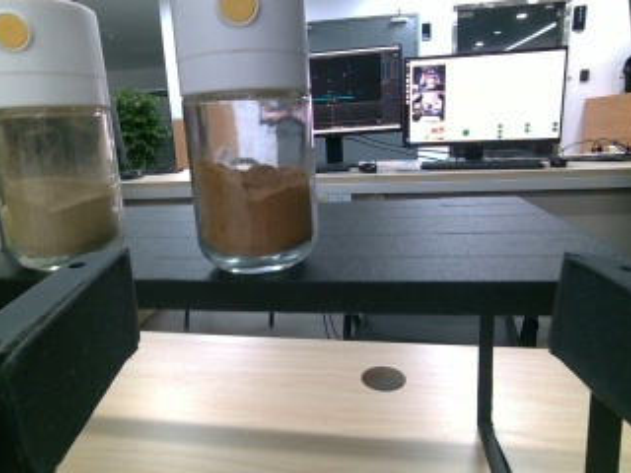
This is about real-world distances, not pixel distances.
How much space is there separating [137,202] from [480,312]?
1712 mm

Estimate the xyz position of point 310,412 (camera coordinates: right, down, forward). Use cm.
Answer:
(-0.5, 18.0, 43.7)

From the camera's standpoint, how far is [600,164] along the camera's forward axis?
1558mm

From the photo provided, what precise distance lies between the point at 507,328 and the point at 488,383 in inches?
28.43

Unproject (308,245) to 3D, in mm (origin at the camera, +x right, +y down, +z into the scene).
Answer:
(-3, 4, 207)

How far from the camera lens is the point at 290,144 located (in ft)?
0.605

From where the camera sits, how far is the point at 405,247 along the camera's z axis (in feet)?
0.761

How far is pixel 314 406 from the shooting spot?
0.446 m

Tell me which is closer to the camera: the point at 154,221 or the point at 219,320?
the point at 154,221

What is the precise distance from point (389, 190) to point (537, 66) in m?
0.741

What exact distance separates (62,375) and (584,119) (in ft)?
15.949

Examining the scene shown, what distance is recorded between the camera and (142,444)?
399 mm

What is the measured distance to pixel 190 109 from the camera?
180 mm

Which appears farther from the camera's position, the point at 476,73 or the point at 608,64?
the point at 608,64

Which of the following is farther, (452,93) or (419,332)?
(452,93)

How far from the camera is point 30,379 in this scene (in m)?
0.060

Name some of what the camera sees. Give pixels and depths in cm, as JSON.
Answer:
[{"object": "brown powder jar", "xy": [251, 148], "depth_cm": 17.8}, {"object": "tan jar", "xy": [48, 148], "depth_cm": 19.7}]

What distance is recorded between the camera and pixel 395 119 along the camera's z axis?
1.832 m
